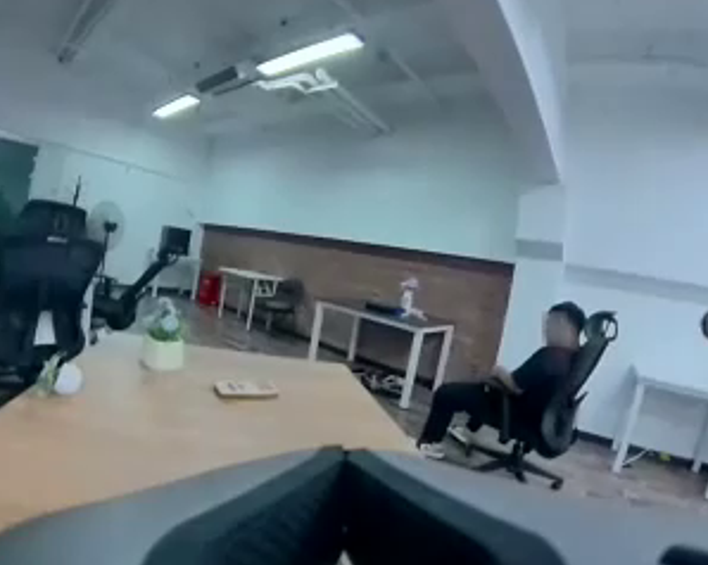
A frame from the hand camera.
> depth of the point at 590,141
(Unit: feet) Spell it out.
Nine feet.
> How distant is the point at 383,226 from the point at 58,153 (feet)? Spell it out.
Fourteen feet.
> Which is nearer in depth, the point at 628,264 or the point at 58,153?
The point at 628,264.
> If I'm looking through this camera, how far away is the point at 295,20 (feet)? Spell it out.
Nine feet.
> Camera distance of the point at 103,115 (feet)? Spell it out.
Thirteen feet.
